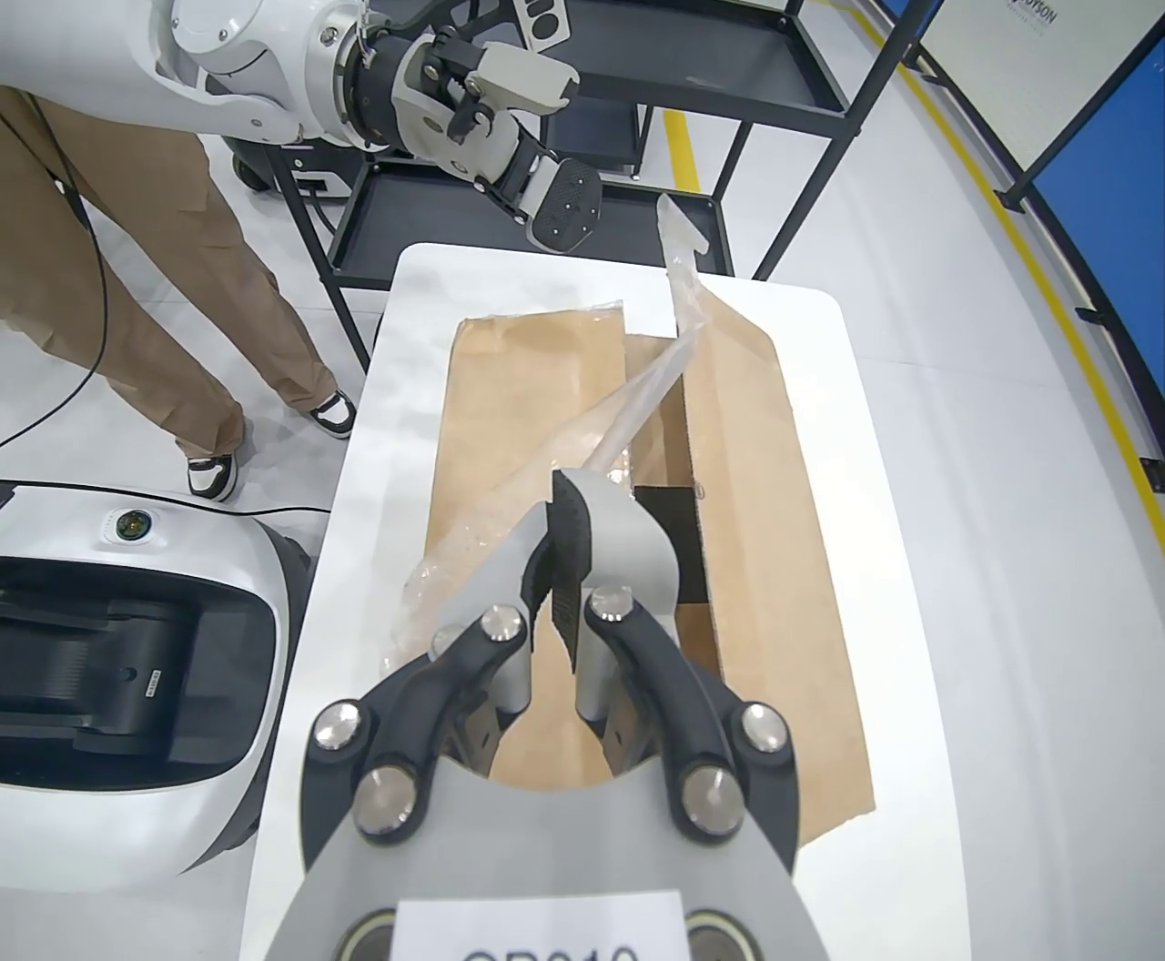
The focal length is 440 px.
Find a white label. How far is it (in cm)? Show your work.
Position in the image: (536, 929)
Opposite edges: (394, 925), (684, 925)
Apparent span = 684 - 394 = 290 px
Real span ≈ 3.4 cm
Distance = focal length × real span / apparent span = 440 × 3.4 / 290 = 5.2 cm
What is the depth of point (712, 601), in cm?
24.1
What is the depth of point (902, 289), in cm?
148.0
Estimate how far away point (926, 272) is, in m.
1.534
